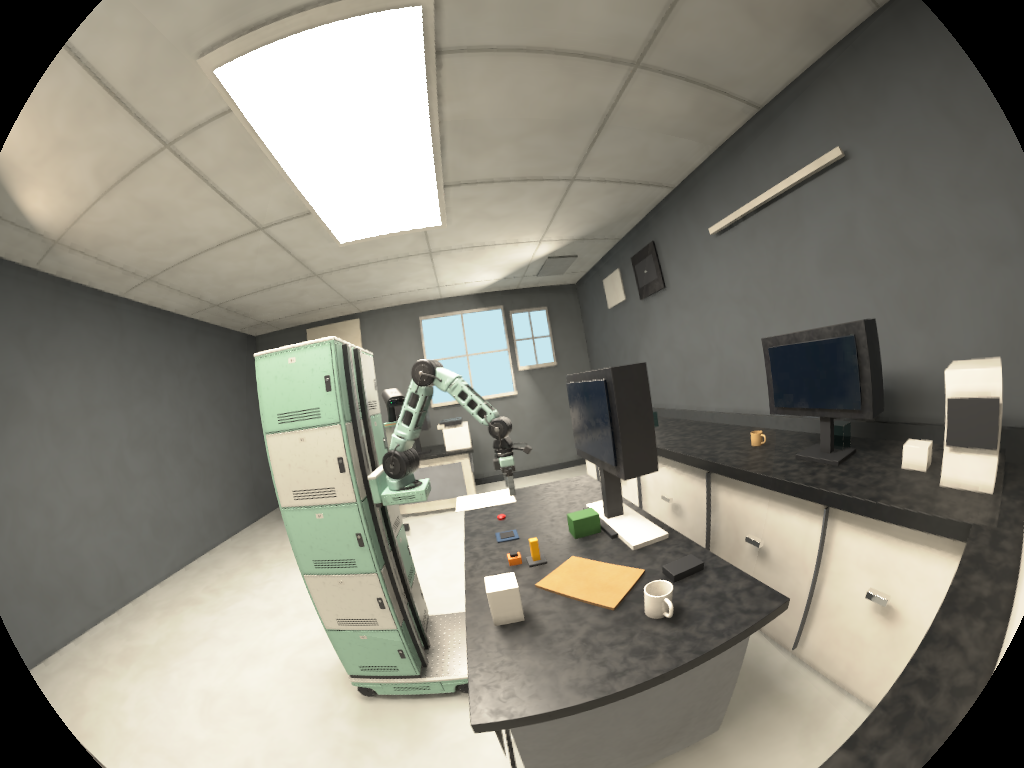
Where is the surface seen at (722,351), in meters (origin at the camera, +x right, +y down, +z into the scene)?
(1.695, -0.262, 2.358)

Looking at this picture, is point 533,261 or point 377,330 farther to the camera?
point 377,330

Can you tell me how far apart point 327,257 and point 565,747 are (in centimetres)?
375.3

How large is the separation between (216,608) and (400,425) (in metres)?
2.634

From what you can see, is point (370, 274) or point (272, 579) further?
point (370, 274)

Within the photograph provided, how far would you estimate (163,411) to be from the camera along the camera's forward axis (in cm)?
236.1

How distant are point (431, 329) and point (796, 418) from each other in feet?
15.476

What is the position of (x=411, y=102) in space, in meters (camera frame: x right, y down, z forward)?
(-0.496, -1.390, 1.214)

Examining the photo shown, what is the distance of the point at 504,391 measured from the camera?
5183 mm

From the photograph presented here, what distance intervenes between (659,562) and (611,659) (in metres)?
0.472

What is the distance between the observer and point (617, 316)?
13.601ft

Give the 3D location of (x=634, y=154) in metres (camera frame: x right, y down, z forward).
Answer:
(0.890, -1.667, 1.956)

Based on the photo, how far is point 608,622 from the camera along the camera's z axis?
2.424ft

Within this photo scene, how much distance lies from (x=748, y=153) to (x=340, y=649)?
3684 millimetres

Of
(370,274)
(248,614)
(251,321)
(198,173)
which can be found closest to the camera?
(198,173)

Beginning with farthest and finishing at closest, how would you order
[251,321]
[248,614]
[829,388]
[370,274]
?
[251,321] > [370,274] > [248,614] > [829,388]

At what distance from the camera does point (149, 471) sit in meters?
1.980

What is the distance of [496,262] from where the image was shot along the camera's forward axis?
13.015ft

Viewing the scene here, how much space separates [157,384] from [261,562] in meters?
2.314

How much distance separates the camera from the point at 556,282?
17.117ft

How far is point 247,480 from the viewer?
12.644 feet

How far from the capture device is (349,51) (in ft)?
2.585

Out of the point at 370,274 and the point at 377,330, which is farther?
the point at 377,330
